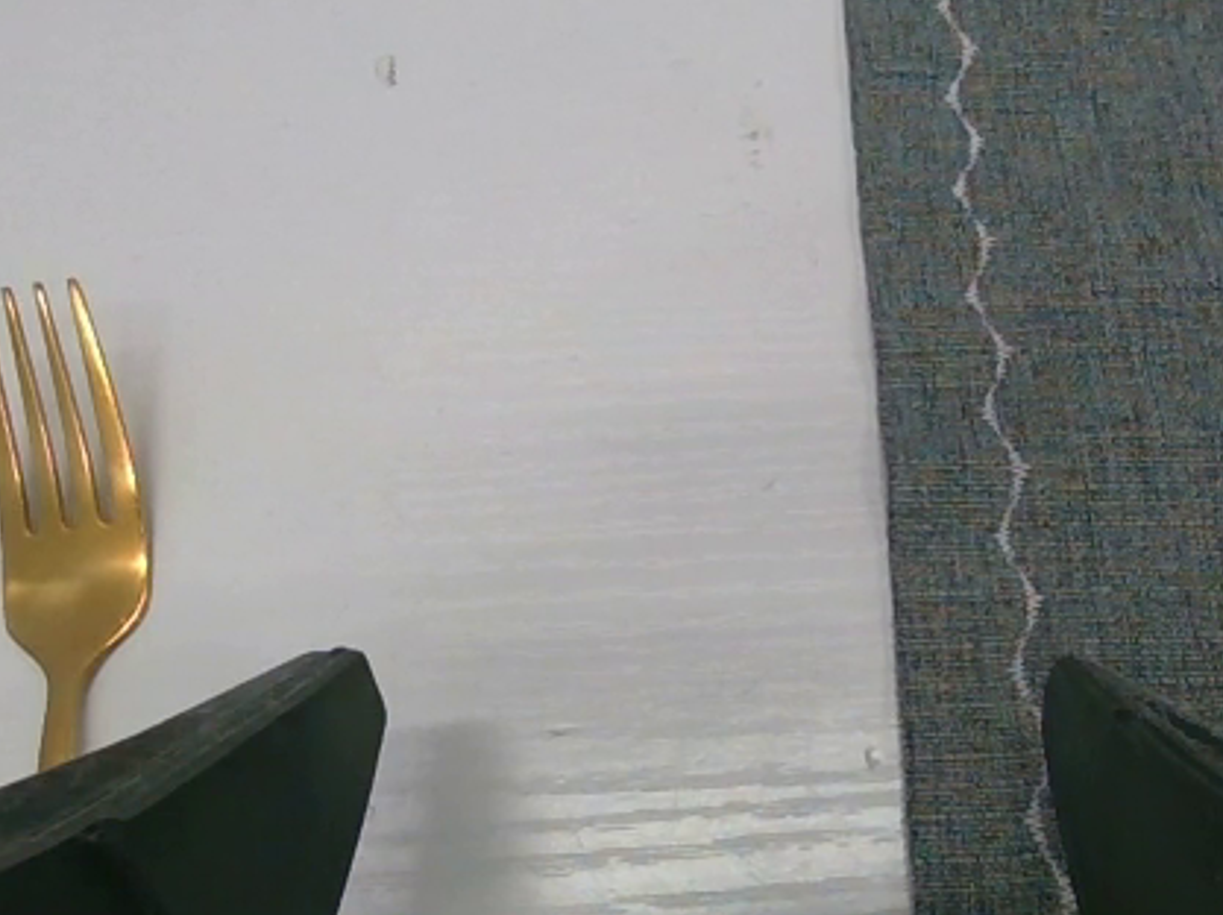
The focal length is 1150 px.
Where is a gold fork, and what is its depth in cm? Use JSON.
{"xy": [77, 564], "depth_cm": 18.7}
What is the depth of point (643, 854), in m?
0.17
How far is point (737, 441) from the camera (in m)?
0.20
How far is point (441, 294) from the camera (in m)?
0.21
